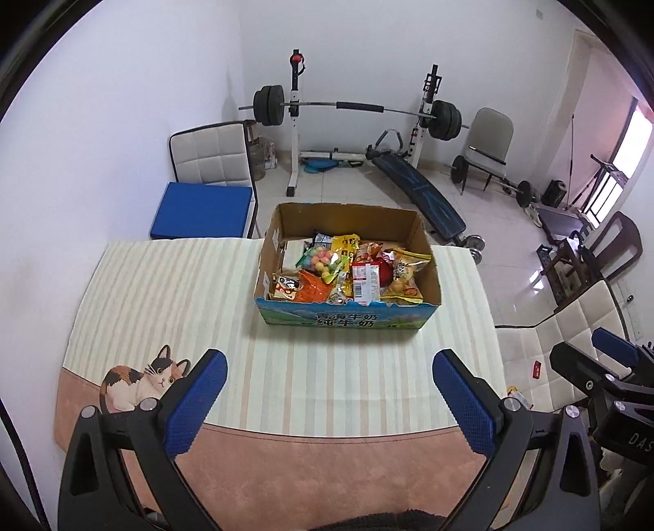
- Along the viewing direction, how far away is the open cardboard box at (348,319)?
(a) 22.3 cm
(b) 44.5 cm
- b
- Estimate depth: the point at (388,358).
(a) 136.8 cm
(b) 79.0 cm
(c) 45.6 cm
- c
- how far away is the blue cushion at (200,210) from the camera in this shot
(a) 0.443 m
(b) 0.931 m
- b
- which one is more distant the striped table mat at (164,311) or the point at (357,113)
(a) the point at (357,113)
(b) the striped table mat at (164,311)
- a
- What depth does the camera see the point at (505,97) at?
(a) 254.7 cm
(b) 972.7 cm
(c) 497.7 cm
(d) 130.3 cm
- d
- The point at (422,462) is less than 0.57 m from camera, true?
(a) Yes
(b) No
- a
